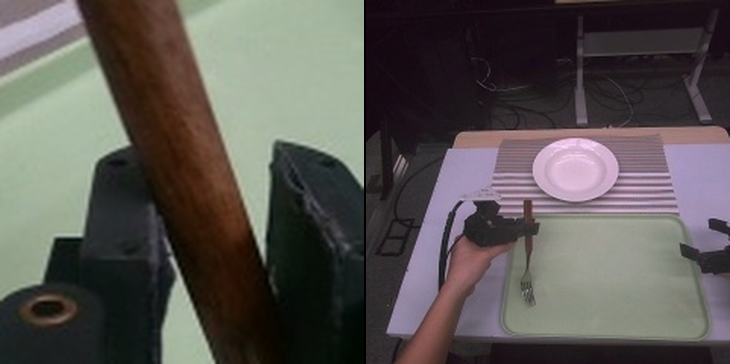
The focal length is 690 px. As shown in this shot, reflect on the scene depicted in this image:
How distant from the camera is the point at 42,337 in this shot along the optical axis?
0.064m

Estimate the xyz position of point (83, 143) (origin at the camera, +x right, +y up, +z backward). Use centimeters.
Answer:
(-3.2, 1.3, -22.4)

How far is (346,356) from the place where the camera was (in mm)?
78

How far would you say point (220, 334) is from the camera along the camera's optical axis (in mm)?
92

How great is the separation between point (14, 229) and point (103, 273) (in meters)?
0.127

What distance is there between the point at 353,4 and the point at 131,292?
0.995 feet

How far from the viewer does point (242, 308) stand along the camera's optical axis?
0.090 metres

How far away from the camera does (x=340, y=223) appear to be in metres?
0.082

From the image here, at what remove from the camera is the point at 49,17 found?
0.254 metres

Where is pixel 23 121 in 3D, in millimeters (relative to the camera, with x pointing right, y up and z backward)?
(-51, 19, -219)

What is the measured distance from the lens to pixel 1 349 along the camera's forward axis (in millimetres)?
62

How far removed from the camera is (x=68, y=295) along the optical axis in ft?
0.231

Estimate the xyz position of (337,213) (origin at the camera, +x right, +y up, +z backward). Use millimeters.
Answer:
(19, -4, -84)

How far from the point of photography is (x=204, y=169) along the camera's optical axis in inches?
3.32
